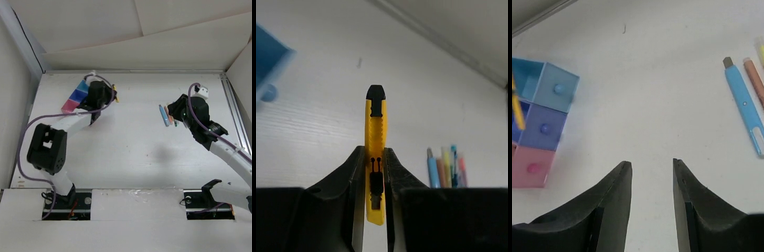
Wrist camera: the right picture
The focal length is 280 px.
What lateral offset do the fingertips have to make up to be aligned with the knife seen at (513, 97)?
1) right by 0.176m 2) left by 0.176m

2) left by 0.176m

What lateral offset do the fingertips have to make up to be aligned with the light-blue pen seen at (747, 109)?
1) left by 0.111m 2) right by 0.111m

2) right by 0.111m

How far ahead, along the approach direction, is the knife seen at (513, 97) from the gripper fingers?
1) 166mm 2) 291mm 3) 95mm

1) 166mm

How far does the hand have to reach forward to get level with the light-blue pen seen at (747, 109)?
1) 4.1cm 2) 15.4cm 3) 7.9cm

2) 15.4cm

